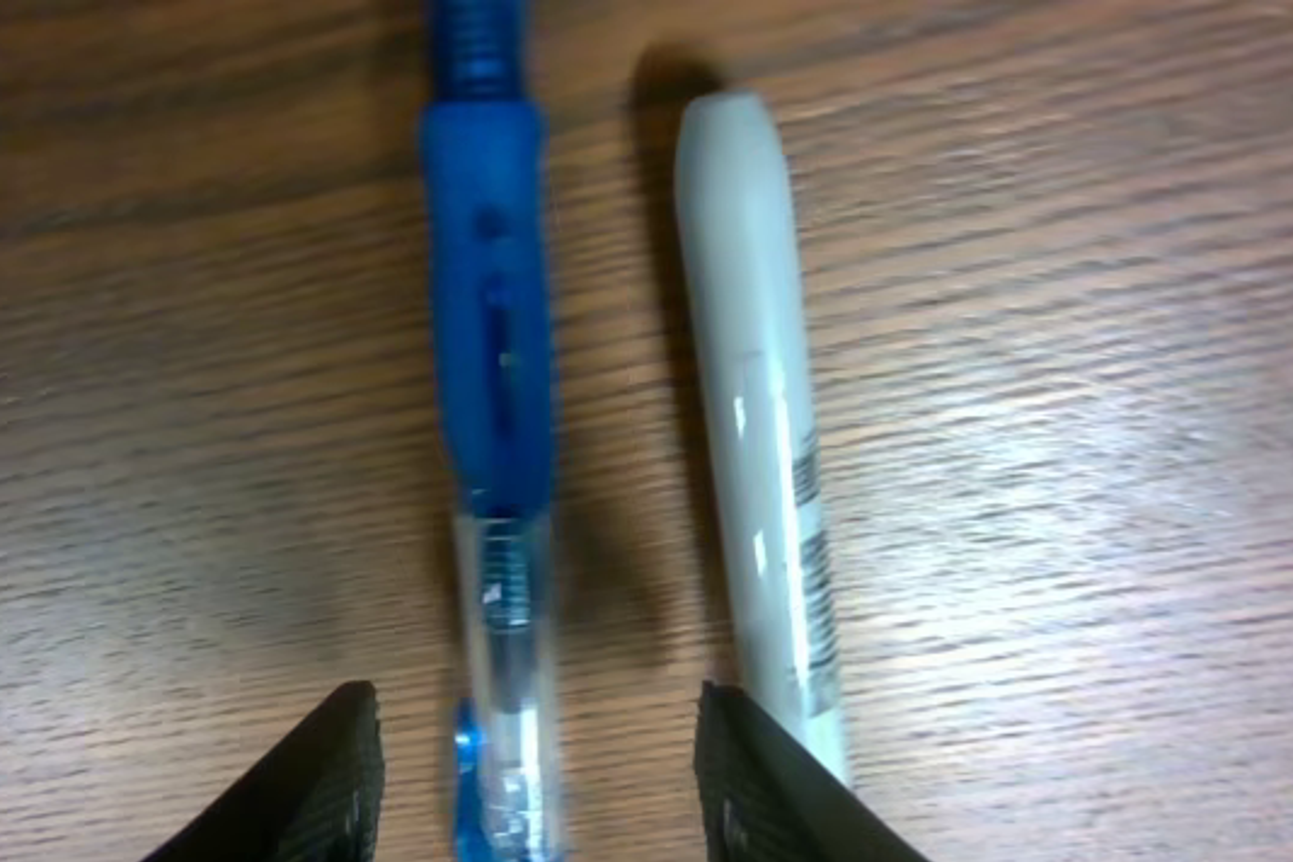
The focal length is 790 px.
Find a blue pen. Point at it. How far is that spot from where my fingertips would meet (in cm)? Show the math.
Where the fingertips would meet: at (540, 721), depth ≈ 9.5 cm
Blue pen: at (483, 119), depth ≈ 7.1 cm
Forward = object depth − fingertip depth = 7.1 − 9.5 = -2.4 cm
Right of the fingertips ≈ -0.5 cm
Down from the fingertips ≈ -6.3 cm
Straight-line distance = √(forward² + right² + down²) = √((-2.4)² + (-0.5)² + (-6.3)²) = 6.8 cm
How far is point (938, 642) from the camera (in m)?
0.104
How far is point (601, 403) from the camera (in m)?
0.091
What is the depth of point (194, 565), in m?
0.101
